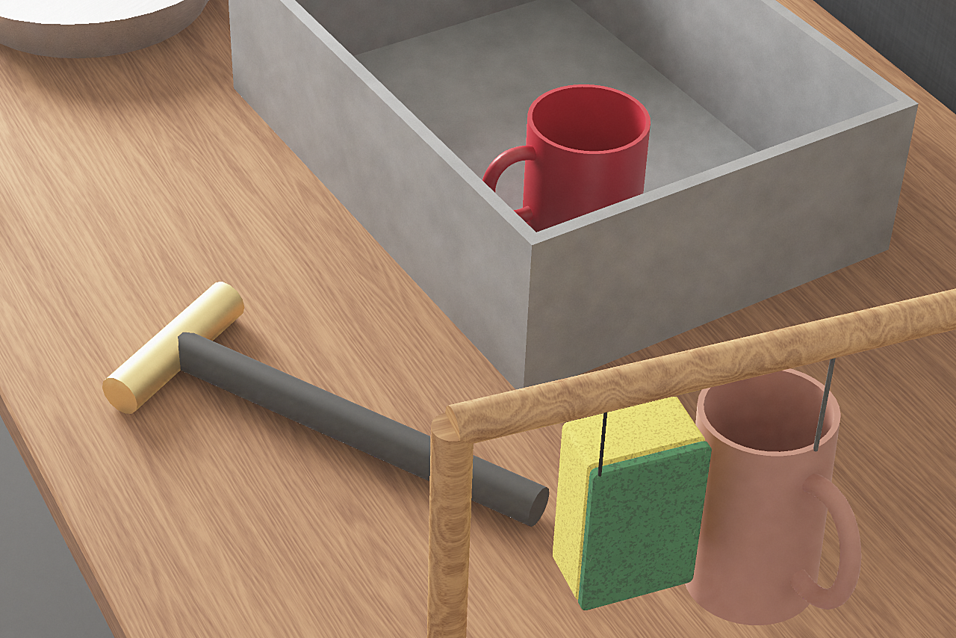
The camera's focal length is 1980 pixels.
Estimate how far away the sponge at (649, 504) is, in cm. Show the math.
Actual span ≈ 6.7 cm
Edge pixels: (557, 497), (702, 509)
Apparent span = √((702 − 557)² + (509 − 497)²) = 145 px
Distance = focal length × actual span ÷ apparent span = 1980 × 6.7 ÷ 145 = 91.5 cm
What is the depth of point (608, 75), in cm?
151.3
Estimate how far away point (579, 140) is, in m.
1.367
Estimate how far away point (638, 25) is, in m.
1.522
